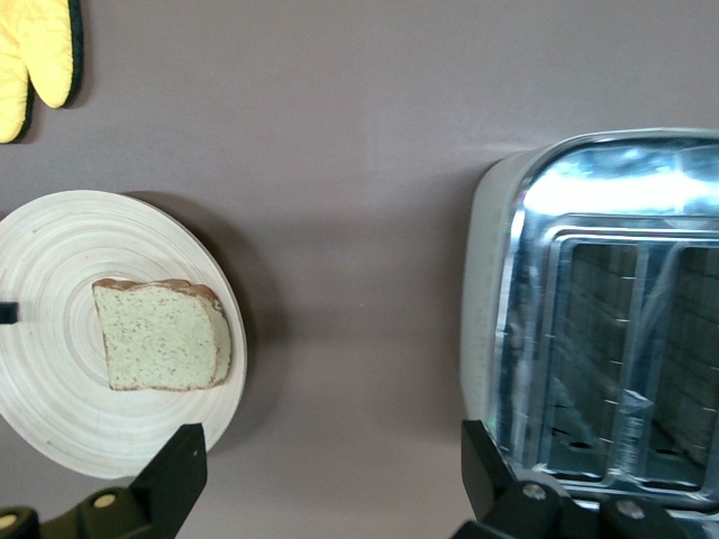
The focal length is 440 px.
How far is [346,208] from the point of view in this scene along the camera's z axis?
413mm

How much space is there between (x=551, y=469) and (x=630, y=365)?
0.251 feet

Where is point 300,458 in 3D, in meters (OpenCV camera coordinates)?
(-0.068, 0.205, 0.474)

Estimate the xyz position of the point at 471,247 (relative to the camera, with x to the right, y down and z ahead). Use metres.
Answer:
(0.091, -0.020, 0.364)

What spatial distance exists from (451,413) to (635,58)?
35.9 cm

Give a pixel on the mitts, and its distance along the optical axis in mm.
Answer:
[33, 56], 421 mm

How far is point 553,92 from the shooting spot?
0.370 metres

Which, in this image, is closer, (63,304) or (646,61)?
(646,61)

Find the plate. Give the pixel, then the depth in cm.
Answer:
(44, 416), 49.5 cm

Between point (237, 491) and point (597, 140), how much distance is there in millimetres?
496

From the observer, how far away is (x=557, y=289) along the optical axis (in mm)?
228

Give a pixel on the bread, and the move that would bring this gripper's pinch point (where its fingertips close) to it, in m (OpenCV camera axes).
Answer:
(163,336), offset (-0.180, 0.003, 0.252)

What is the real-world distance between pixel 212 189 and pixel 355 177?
0.470 ft

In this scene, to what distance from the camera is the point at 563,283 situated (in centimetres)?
22.8

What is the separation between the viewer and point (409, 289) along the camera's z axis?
0.420 m

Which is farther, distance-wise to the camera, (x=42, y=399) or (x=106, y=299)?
(x=42, y=399)

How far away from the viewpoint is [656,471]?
0.251 metres

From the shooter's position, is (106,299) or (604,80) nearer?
(604,80)

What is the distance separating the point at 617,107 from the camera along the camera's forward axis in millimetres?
366

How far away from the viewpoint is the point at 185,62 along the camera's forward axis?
0.407 meters
